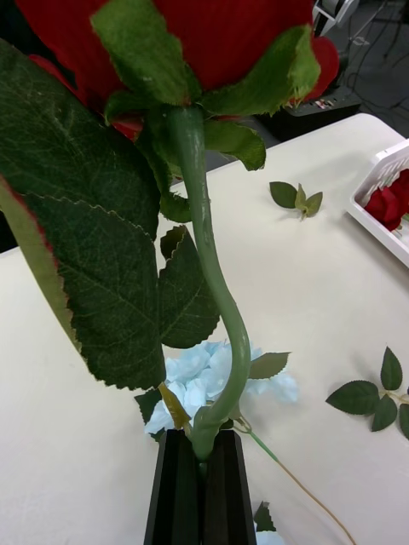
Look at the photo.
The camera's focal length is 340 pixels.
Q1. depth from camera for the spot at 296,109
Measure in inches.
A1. 78.3

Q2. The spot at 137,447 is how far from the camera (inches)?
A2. 14.6

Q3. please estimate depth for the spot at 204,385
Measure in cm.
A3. 33.6

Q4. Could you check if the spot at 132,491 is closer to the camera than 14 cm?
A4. no

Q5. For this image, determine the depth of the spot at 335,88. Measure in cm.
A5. 226.0

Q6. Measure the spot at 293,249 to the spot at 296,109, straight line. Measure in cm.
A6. 173.6

